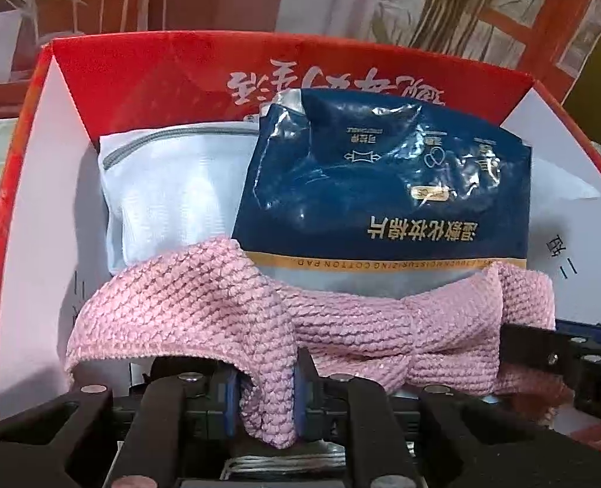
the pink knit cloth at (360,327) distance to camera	6.1 inches
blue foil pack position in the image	(390,192)
